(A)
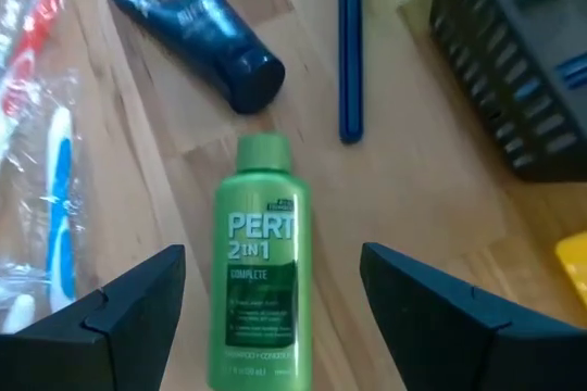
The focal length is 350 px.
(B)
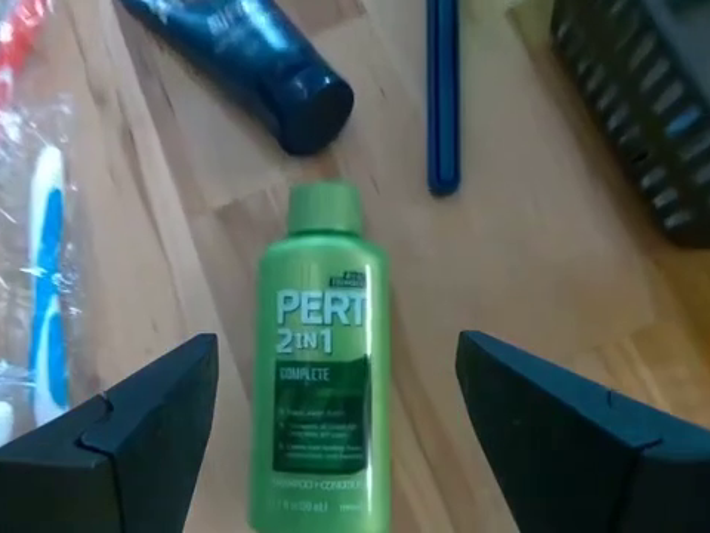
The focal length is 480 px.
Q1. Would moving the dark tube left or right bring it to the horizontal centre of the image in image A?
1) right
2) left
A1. 1) right

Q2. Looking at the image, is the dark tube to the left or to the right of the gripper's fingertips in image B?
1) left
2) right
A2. 1) left

